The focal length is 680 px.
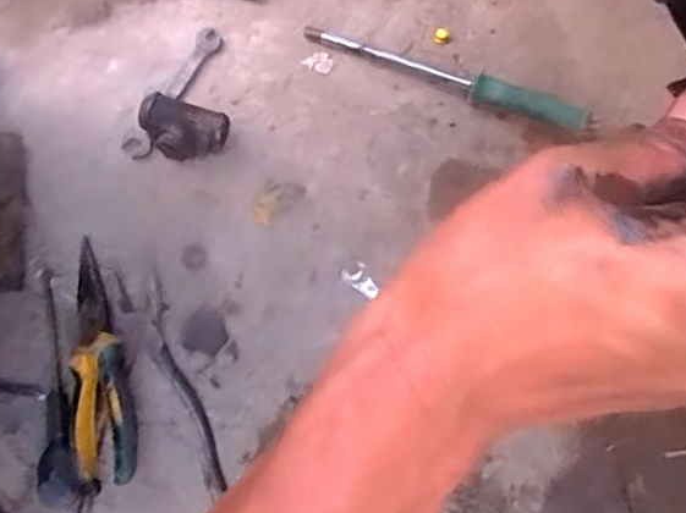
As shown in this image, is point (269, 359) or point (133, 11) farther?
point (133, 11)

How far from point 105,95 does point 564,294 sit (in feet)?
1.652

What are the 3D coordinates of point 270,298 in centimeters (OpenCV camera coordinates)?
(-5.8, 3.4, 55.0)

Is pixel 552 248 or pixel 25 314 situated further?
pixel 25 314

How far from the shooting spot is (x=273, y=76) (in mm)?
591

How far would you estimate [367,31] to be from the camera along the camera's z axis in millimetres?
602

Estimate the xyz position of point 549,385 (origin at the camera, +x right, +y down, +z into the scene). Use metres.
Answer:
(0.058, 0.036, 0.193)

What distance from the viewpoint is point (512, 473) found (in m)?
0.516

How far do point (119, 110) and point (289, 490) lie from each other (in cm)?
46.9

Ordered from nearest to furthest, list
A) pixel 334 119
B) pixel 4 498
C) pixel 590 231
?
pixel 590 231, pixel 4 498, pixel 334 119

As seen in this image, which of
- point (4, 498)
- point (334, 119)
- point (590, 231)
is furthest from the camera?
point (334, 119)

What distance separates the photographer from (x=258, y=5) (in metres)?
0.608

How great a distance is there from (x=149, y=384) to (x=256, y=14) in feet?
1.093

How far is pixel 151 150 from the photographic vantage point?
0.573 metres

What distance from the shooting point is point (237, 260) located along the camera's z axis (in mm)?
554

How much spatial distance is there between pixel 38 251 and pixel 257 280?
17.7 centimetres

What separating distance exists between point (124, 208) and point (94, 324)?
0.101 m

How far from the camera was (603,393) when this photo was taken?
193 millimetres

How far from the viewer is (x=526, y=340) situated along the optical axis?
0.185 meters

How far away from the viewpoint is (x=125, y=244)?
0.558 metres

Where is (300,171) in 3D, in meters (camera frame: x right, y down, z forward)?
(-0.036, -0.071, 0.571)

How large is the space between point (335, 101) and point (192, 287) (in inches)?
7.80

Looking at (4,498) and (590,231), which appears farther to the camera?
(4,498)
